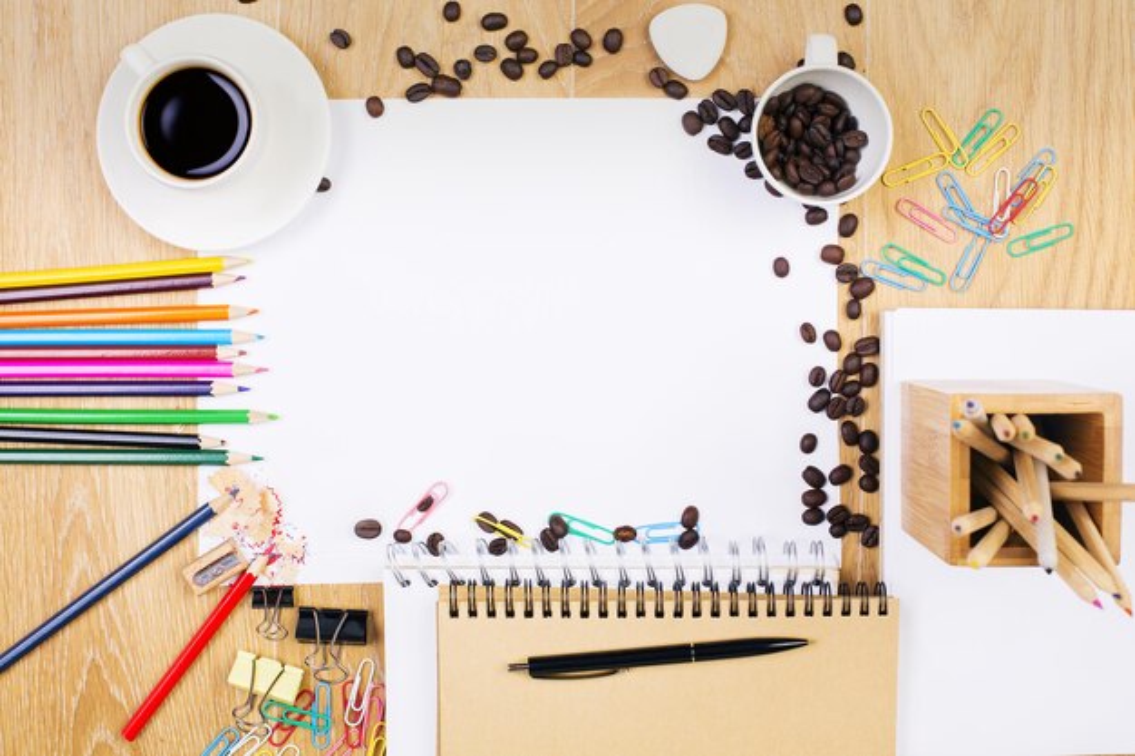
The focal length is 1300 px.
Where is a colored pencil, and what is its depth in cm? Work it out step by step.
Pixel: (193, 649)
Opposite edges: (126, 738), (263, 557)
Apparent size = √((263 - 126)² + (738 - 557)²) = 227 px
Actual size ≈ 10.9 cm
Depth = focal length × actual size / apparent size = 1300 × 10.9 / 227 = 62.4 cm
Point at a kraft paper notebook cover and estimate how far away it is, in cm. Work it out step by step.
Pixel: (669, 695)
Opposite edges: (441, 677), (894, 677)
Apparent size = 894 - 441 = 453 px
Actual size ≈ 21.0 cm
Depth = focal length × actual size / apparent size = 1300 × 21.0 / 453 = 60.3 cm
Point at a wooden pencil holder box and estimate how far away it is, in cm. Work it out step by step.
Pixel: (954, 461)
Opposite edges: (903, 475), (1121, 428)
Apparent size = √((1121 - 903)² + (475 - 428)²) = 223 px
Actual size ≈ 9.5 cm
Depth = focal length × actual size / apparent size = 1300 × 9.5 / 223 = 55.4 cm
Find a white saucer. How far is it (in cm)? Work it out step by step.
Pixel: (256, 180)
Opposite edges: (162, 238), (291, 40)
Apparent size = √((291 - 162)² + (238 - 40)²) = 236 px
Actual size ≈ 10.7 cm
Depth = focal length × actual size / apparent size = 1300 × 10.7 / 236 = 58.9 cm
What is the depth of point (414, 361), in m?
0.619
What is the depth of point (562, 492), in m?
0.622
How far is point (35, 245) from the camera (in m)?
0.620
